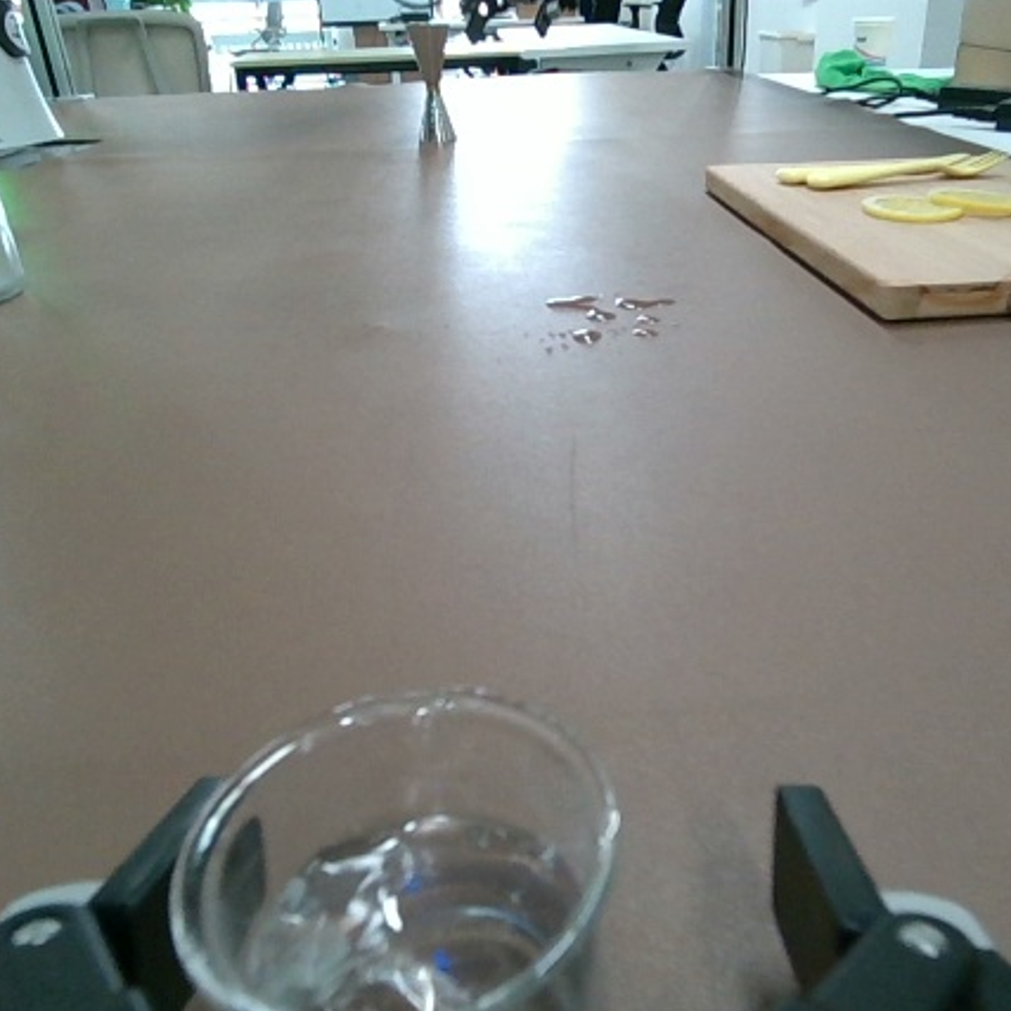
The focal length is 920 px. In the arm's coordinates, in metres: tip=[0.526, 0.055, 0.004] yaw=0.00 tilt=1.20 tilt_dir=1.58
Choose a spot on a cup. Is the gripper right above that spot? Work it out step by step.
Cup: pixel (396, 870)
Where the gripper would land: (520, 815)
Error right in the image ≈ -0.020 m
Error up in the image ≈ -0.011 m
Image right, in the arm's axes = (cos(yaw), sin(yaw)) = (cos(0.00), sin(0.00)) = (1.000, 0.000)
Image up, in the arm's axes = (-sin(yaw), cos(yaw)) = (0.000, 1.000)
Move = error right · image right + error up · image up = -0.020 · (1.000, 0.000) + (-0.011) · (0.000, 1.000) = (-0.020, -0.011) m
Target = tip + move = (0.526, 0.055) + (-0.020, -0.011) = (0.506, 0.044) m
Length of the move = √((-0.020)² + (-0.011)²) = 0.023 m
Lined up (within 0.02 m)? 0.023 ≥ 0.02, so no
